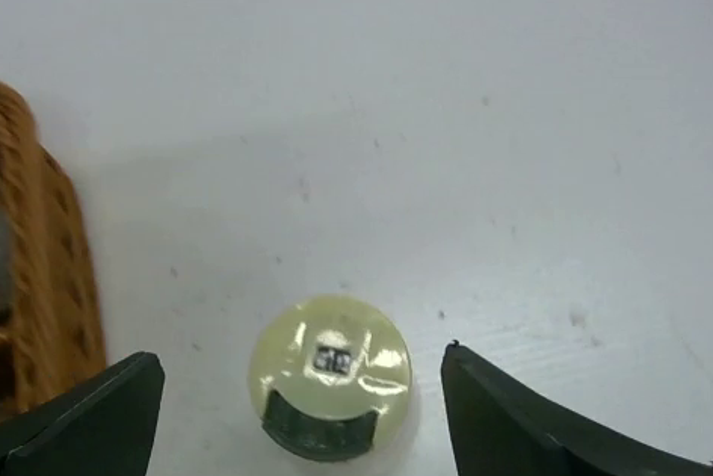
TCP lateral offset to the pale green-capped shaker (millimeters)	8 to the right
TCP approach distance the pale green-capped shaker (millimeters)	7
